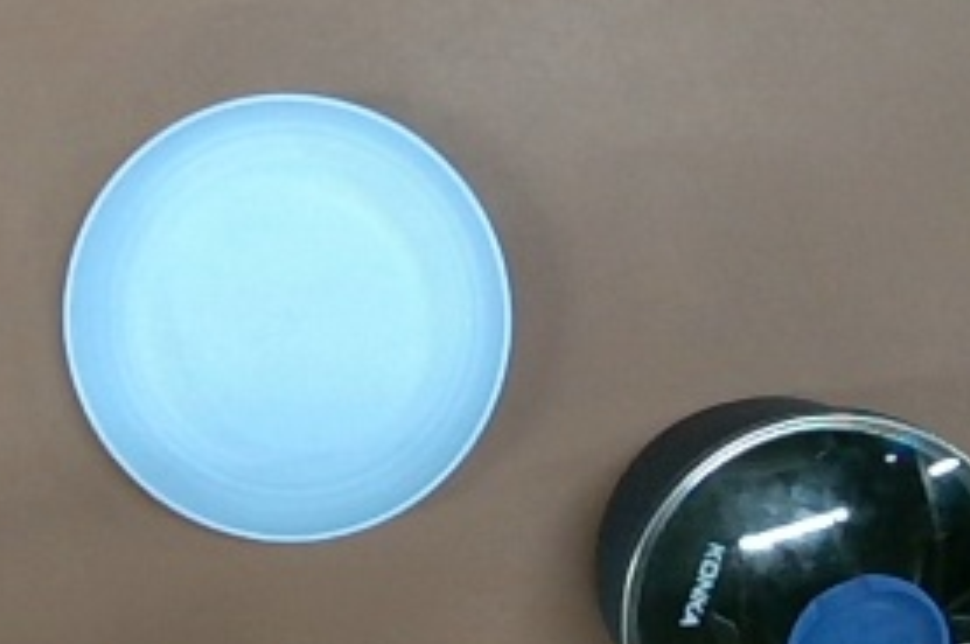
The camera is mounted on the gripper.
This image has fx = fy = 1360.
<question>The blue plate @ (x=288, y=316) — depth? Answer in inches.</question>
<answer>24.7 in</answer>
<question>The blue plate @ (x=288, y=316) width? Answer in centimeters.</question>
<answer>20.2 cm</answer>
